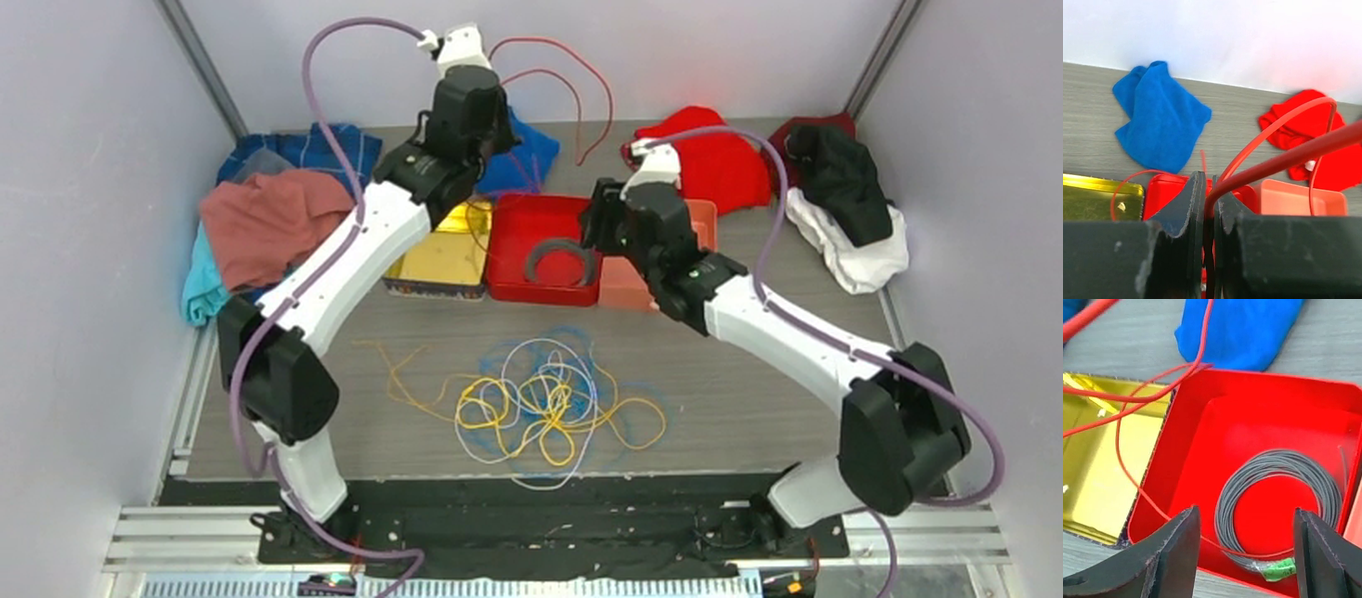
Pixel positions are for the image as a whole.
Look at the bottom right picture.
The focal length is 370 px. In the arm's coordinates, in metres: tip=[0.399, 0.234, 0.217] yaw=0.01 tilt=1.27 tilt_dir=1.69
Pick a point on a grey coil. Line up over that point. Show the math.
Grey coil: pixel (1276, 472)
Going straight down, the gripper lands at: (1319, 573)
Error right in the image: about -0.037 m
Error up in the image: about 0.096 m
Image right, in the arm's axes = (cos(yaw), sin(yaw)) = (cos(0.01), sin(0.01)) = (1.000, 0.010)
Image up, in the arm's axes = (-sin(yaw), cos(yaw)) = (-0.010, 1.000)
Move = error right * image right + error up * image up = -0.037 * (1.000, 0.010) + 0.096 * (-0.010, 1.000) = (-0.038, 0.096) m
Goal = tip + move = (0.399, 0.234) + (-0.038, 0.096) = (0.361, 0.330) m
Distance to move = sqrt((-0.038)^2 + 0.096^2) = 0.103 m
Lined up already (within 0.02 m)? 0.103 >= 0.02, so no
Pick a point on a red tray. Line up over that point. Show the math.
Red tray: pixel (1234, 412)
Going straight down, the gripper lands at: (1319, 573)
Error right in the image: about -0.082 m
Error up in the image: about 0.171 m
Image right, in the arm's axes = (cos(yaw), sin(yaw)) = (cos(0.01), sin(0.01)) = (1.000, 0.010)
Image up, in the arm's axes = (-sin(yaw), cos(yaw)) = (-0.010, 1.000)
Move = error right * image right + error up * image up = -0.082 * (1.000, 0.010) + 0.171 * (-0.010, 1.000) = (-0.084, 0.170) m
Goal = tip + move = (0.399, 0.234) + (-0.084, 0.170) = (0.315, 0.404) m
Distance to move = sqrt((-0.084)^2 + 0.170^2) = 0.190 m
Lined up already (within 0.02 m)? 0.190 >= 0.02, so no
